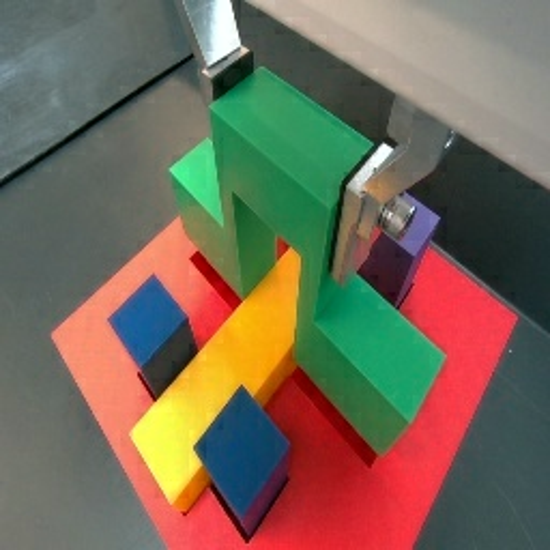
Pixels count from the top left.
The picture puts pixel column 546, row 291 at a depth of 27 centimeters.
Ranking pixel column 142, row 108 and pixel column 490, row 404 by depth, the farther comes out as pixel column 142, row 108.
Depth-wise, of pixel column 33, row 276 and pixel column 490, row 454, the nearer is pixel column 490, row 454.
Between pixel column 26, row 381 and pixel column 338, row 353, the lens is nearest to pixel column 338, row 353.
